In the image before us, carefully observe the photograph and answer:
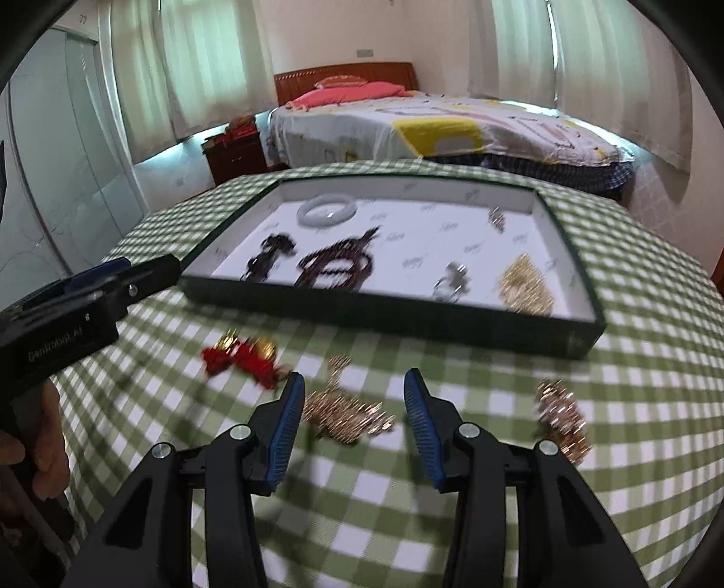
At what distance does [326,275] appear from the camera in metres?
0.222

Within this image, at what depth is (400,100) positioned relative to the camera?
128.4cm

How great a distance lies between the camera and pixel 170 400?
15.5 centimetres

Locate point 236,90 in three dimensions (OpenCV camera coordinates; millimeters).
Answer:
(-943, -1800, 1569)

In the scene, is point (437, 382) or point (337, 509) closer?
point (337, 509)

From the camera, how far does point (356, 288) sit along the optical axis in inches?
8.10

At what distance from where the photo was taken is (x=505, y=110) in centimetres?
84.3

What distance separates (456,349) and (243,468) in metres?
0.134

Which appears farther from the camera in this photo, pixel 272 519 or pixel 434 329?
pixel 434 329

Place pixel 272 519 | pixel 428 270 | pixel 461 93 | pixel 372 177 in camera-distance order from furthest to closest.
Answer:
pixel 461 93
pixel 372 177
pixel 428 270
pixel 272 519

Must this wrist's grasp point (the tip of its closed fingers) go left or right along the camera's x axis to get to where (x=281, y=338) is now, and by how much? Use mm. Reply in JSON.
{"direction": "left", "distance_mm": 50}

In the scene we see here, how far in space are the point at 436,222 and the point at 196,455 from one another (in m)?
0.272

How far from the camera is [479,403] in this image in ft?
0.431

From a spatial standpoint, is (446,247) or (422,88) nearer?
(446,247)

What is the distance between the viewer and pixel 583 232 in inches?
9.20

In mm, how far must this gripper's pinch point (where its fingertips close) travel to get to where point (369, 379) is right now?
26

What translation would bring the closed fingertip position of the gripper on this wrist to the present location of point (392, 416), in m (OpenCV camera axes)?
(0.019, 0.018, 0.006)

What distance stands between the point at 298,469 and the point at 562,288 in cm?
22.3

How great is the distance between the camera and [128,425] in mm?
141

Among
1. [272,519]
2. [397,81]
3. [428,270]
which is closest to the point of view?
[272,519]

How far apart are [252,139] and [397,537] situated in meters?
2.245

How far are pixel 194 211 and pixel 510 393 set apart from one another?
534mm

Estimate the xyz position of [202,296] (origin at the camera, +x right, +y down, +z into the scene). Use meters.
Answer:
(-0.130, -0.012, 0.214)

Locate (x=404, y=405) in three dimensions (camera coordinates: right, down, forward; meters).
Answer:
(0.027, 0.050, 0.139)

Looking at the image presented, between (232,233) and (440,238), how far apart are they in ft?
0.707

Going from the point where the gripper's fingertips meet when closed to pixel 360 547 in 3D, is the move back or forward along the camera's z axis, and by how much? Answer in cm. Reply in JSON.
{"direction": "back", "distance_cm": 4.0}

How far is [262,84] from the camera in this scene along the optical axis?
1.599m
